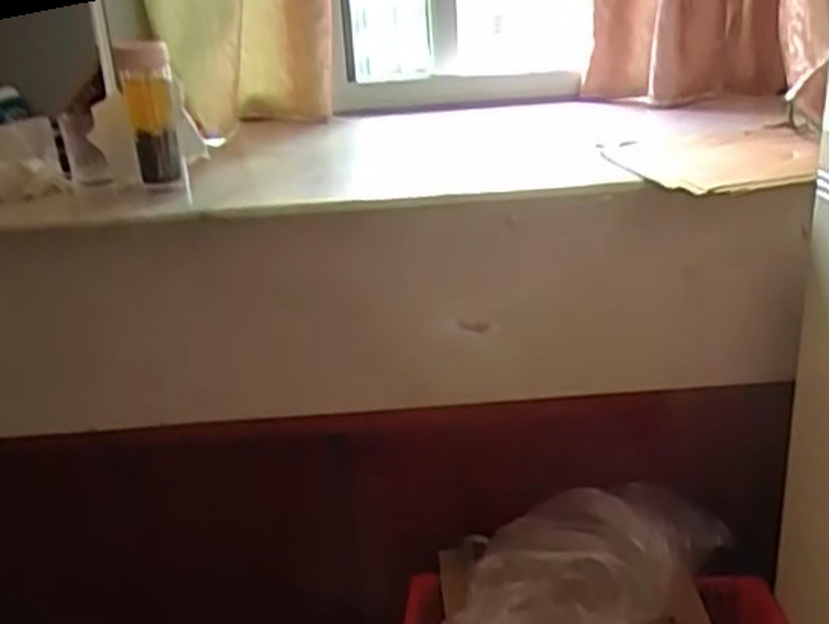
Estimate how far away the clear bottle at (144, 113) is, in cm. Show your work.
Endpoints: (138, 40), (163, 187)
Physical span ≈ 16.5 cm
Apparent span = √((163 − 138)² + (187 − 40)²) = 149 px
Focal length ≈ 870 px
Depth = focal length × physical span ÷ apparent span = 870 × 16.5 ÷ 149 = 96.3 cm
